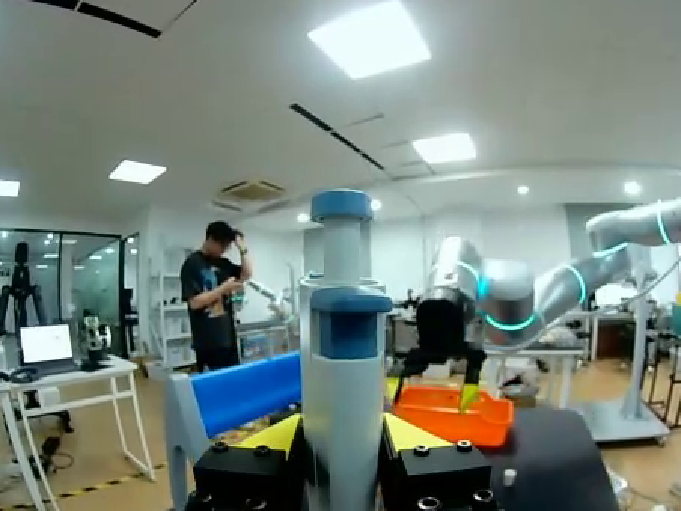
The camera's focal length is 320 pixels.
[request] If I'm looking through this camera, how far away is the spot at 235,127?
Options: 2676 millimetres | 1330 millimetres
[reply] 2676 millimetres
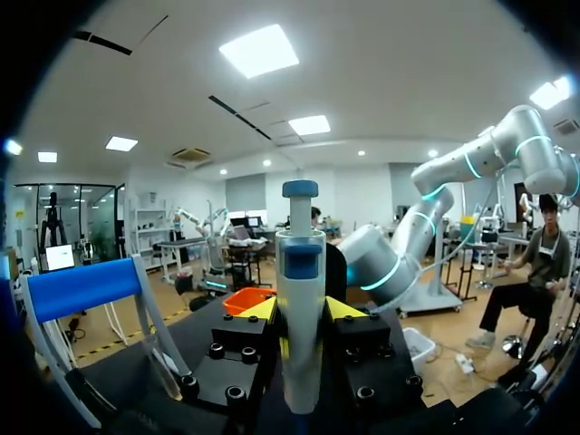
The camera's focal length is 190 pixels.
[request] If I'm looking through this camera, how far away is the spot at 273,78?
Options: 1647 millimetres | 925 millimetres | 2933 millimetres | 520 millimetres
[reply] 1647 millimetres
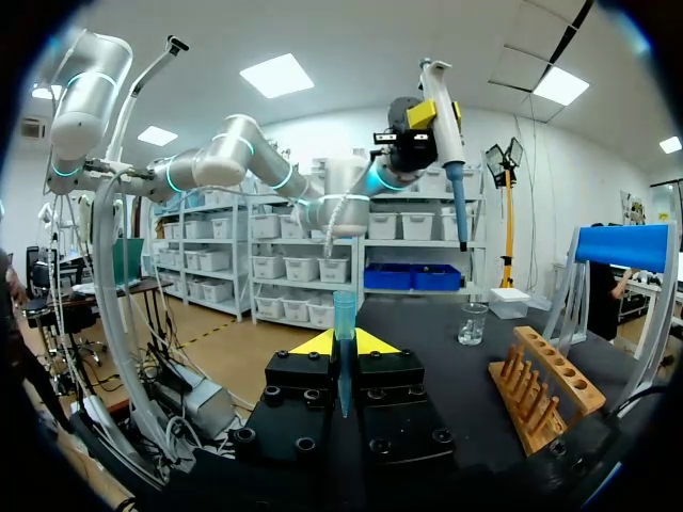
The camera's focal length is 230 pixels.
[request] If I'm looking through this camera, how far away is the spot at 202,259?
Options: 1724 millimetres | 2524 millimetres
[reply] 2524 millimetres
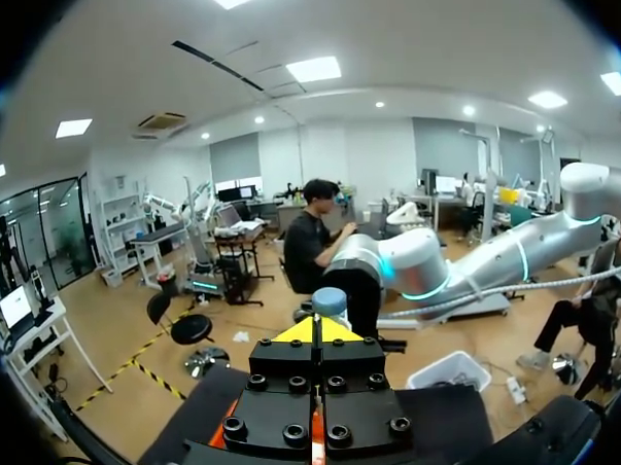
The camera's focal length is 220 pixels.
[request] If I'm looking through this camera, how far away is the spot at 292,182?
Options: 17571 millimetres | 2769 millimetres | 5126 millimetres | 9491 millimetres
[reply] 5126 millimetres
